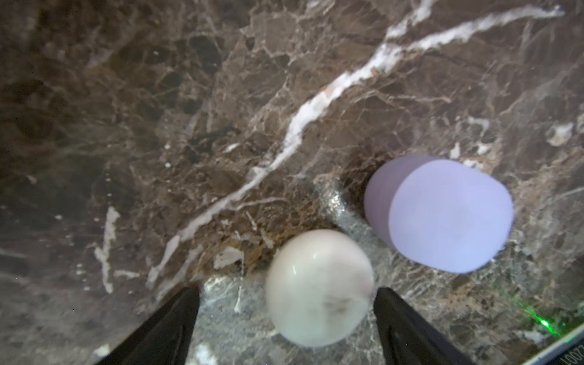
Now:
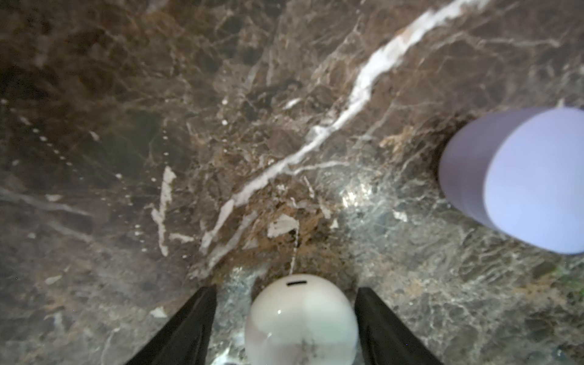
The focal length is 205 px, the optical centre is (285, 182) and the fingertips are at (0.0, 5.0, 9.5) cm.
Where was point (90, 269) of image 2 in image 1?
[26, 312]
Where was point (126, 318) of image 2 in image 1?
[67, 360]
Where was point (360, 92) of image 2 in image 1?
[292, 138]
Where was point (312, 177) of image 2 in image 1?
[254, 211]
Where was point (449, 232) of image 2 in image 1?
[379, 254]
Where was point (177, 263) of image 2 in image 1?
[123, 299]
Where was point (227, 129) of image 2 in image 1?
[171, 170]
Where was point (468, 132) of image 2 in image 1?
[383, 171]
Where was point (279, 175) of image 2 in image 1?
[223, 211]
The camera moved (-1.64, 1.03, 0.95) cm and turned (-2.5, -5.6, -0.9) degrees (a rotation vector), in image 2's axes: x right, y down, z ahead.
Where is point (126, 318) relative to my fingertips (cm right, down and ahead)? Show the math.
In image 1: (67, 360)
Lens distortion: small, but non-square pixels can throw off triangulation
Estimated depth ≈ 9.7 cm
Right of the camera ≈ -7.5 cm
Down from the camera ≈ 6.1 cm
Offset = (right, down, depth) − fingertips = (-7.5, 6.1, 9.7) − (0.0, 5.0, 9.5) = (-7.5, 1.1, 0.2) cm
Between the fingers? no
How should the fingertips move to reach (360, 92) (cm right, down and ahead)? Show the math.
In image 1: (292, 138)
Lens distortion: small
With the camera's turn undone = (292, 138) rotated by (2.5, 5.6, 0.9) degrees = (313, 128)
Parallax in x = 313 − 360 = -47 px
Pixels from centre = 313 − 285 = 28 px
Depth = (focal length × move right − pixels from centre × move ahead) / parallax = (205 × (-1.64) − 28 × 0.95) / (-47) = (-336.2 − 26.6) / (-47) = -362.8 / (-47) = 7.7 cm
Right of the camera ≈ 2.8 cm
Down from the camera ≈ -3.2 cm
Offset = (right, down, depth) − fingertips = (2.8, -3.2, 7.7) − (0.0, 5.0, 9.5) = (2.8, -8.2, -1.8) cm
Between the fingers? no
